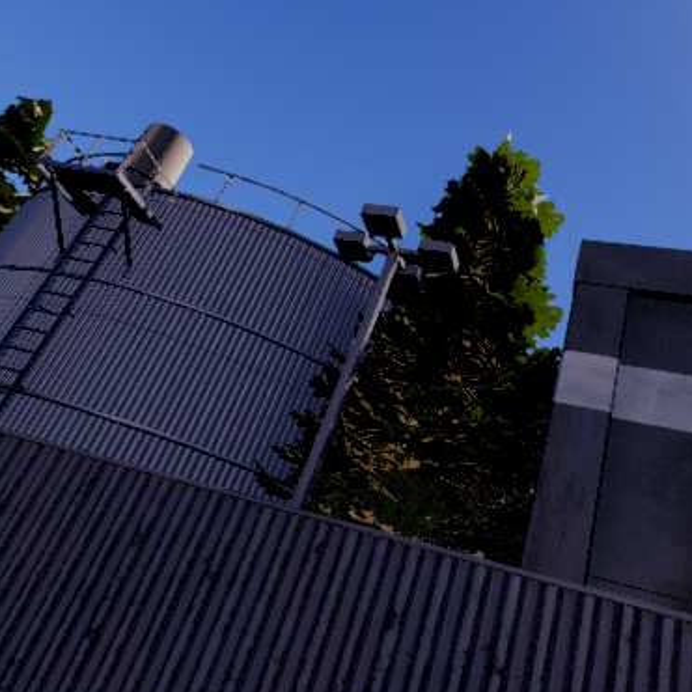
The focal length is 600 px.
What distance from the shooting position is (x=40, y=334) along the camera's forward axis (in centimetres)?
1546

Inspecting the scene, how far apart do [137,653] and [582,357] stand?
306 inches

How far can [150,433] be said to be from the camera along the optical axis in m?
14.2

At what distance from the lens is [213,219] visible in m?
16.5

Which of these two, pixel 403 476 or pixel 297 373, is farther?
pixel 297 373

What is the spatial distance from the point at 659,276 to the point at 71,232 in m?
14.8

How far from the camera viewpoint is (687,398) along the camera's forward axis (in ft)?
30.2

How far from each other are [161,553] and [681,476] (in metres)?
7.45

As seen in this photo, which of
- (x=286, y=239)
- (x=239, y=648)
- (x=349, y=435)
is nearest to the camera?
(x=239, y=648)

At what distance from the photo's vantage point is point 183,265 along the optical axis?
15934 millimetres

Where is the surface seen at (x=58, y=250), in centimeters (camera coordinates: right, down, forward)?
(-737, -253, 1685)

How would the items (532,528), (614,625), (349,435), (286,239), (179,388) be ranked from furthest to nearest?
(286,239), (179,388), (349,435), (532,528), (614,625)

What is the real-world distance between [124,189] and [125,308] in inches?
113

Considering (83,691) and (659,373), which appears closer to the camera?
(83,691)

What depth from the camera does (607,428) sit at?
922 cm

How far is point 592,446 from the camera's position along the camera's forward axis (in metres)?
9.15

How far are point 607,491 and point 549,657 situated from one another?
17.7ft

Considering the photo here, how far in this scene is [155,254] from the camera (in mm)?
16070

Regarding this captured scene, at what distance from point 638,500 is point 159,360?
10.9 meters

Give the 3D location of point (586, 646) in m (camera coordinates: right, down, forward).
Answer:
(1.75, 2.16, 4.18)

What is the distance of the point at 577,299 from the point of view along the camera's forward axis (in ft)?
34.4

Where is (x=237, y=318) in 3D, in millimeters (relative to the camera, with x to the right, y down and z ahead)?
(-2601, -726, 15514)

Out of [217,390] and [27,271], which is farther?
[27,271]
